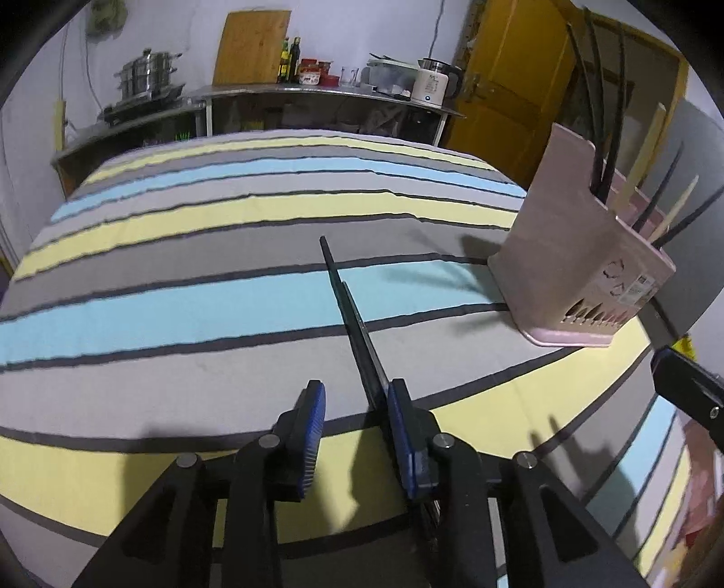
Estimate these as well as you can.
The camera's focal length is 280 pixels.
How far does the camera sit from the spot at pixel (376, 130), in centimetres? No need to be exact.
Maybe 125 centimetres.
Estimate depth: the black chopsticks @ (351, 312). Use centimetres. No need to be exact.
Around 16 centimetres.
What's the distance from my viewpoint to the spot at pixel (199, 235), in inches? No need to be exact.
7 inches or so.
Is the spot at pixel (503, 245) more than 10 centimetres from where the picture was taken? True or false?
True.
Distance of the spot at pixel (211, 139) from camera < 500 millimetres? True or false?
True.
